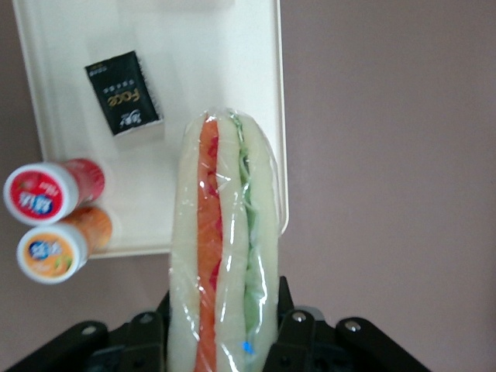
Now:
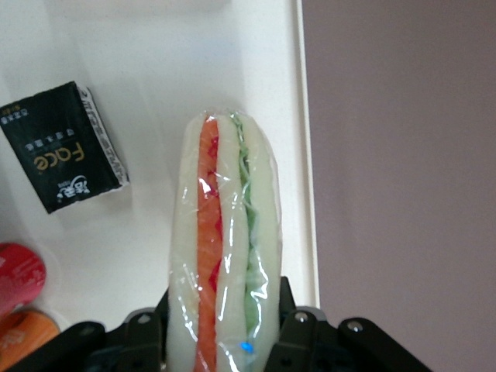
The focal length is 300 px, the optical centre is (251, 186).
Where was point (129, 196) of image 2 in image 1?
[163, 130]
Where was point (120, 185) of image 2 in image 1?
[159, 119]
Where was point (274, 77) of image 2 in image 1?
[262, 54]
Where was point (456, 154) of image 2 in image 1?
[386, 112]
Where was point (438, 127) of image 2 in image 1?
[373, 93]
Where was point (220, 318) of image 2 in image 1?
moved
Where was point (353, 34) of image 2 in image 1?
[315, 27]
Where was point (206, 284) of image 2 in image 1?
moved
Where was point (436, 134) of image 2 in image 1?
[372, 98]
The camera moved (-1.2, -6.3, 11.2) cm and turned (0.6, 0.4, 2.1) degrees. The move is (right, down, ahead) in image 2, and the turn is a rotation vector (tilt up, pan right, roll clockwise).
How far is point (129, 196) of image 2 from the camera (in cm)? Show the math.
Same point in image 1: (163, 130)
Lens distortion: small
Corrected for the turn = (163, 130) rotated by (-0.6, -0.4, -2.1) degrees = (159, 136)
Shift in y = 136 - 196 = -60 px
Pixels from centre = 136 - 186 = -50 px
Depth = (focal length · move down - pixels from centre · move ahead) / shift = (300 · (-6.3) - (-50) · 11.2) / (-60) = (-1890 - (-560)) / (-60) = -1330 / (-60) = 22.2 cm
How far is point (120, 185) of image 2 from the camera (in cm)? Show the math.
Same point in image 1: (159, 119)
Lens distortion: small
Corrected for the turn = (159, 119) rotated by (-0.6, -0.4, -2.1) degrees = (155, 126)
Shift in y = 126 - 185 = -59 px
Pixels from centre = 126 - 186 = -60 px
Depth = (focal length · move down - pixels from centre · move ahead) / shift = (300 · (-6.3) - (-60) · 11.2) / (-59) = (-1890 - (-672)) / (-59) = -1218 / (-59) = 20.6 cm
